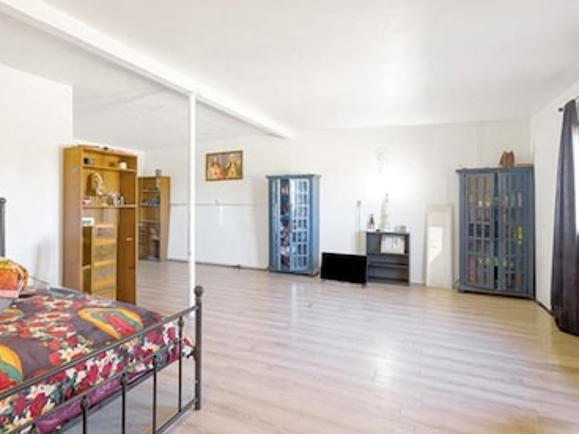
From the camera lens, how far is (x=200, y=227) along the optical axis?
7.39m

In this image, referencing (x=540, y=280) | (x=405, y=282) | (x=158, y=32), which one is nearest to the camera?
(x=158, y=32)

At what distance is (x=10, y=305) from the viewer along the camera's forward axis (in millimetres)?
2038

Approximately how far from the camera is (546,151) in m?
4.74

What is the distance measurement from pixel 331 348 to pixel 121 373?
2006 millimetres

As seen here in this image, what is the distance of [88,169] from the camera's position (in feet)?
12.2

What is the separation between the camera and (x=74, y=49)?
2778mm

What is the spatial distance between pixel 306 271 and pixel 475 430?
13.8 ft

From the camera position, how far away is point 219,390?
8.14 ft

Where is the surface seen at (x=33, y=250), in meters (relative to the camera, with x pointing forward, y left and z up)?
(3.37, 2.59, -0.34)

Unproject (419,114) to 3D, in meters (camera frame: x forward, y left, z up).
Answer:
(5.27, -1.76, 1.45)

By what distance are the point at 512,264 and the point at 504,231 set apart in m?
0.45

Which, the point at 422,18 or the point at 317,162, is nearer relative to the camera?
the point at 422,18

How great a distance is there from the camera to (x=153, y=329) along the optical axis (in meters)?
1.94

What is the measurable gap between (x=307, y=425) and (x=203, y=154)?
6.05 meters

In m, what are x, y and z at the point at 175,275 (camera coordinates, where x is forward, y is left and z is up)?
(6.07, 2.02, -1.01)

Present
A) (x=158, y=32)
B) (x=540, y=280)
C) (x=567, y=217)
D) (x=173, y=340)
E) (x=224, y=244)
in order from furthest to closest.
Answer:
(x=224, y=244) → (x=540, y=280) → (x=567, y=217) → (x=158, y=32) → (x=173, y=340)

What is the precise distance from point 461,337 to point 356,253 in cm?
272

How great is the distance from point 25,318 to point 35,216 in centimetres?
196

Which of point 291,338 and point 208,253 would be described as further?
point 208,253

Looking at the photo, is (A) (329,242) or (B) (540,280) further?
(A) (329,242)

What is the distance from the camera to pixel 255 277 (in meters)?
6.16

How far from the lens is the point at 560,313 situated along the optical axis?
13.1ft
